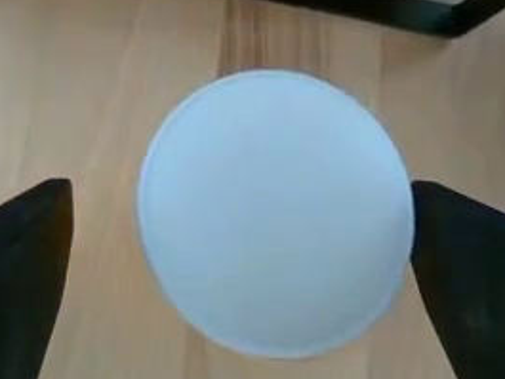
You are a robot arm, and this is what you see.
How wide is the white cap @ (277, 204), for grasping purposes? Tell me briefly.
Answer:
Roughly 44 mm.
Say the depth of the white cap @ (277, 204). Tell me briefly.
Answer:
Depth: 99 mm.
